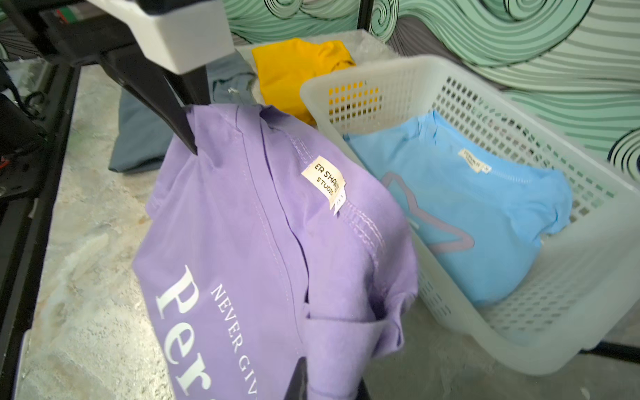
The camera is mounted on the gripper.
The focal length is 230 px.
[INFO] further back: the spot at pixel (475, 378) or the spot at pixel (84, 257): spot at pixel (84, 257)
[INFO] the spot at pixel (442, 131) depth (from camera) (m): 0.391
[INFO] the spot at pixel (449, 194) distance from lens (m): 0.329
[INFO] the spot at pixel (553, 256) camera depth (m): 0.269
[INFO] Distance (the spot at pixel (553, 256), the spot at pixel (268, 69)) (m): 0.553
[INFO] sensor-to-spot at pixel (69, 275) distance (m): 0.253
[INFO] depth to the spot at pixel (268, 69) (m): 0.507
